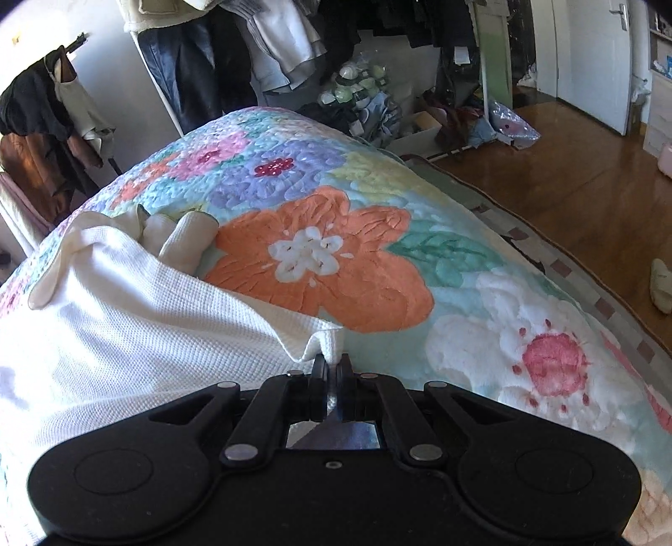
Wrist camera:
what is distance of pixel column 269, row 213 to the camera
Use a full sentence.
From the viewpoint of this photo, pixel column 269, row 213 is 274 millimeters away.
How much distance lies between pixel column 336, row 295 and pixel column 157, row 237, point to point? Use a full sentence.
The Euclidean distance from pixel column 336, row 295 to pixel column 157, row 237 measures 208 millimeters.
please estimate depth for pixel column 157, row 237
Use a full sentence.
From the lens, pixel column 157, row 237 is about 282 millimeters away.
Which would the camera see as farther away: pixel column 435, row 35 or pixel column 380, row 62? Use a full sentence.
Measured from the camera, the farther of pixel column 435, row 35 and pixel column 380, row 62 is pixel column 380, row 62.
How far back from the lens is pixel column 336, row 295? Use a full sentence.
Pixel column 336, row 295 has a depth from the camera of 199 millimeters.
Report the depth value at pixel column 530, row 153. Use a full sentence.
In camera coordinates, pixel column 530, row 153 has a depth of 1292 millimeters.
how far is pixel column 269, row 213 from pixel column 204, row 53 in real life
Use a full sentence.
Measured point to point, pixel column 204, row 53 and pixel column 269, row 213 are 860 millimeters apart.
